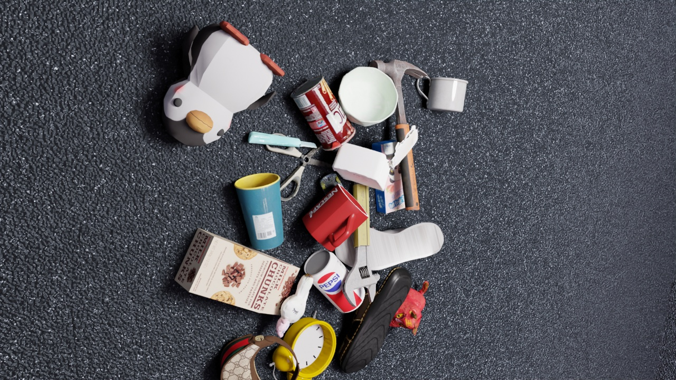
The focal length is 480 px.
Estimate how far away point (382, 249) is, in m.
0.996
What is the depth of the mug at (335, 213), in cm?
90.9
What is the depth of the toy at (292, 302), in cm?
90.2
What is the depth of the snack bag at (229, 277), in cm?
85.1
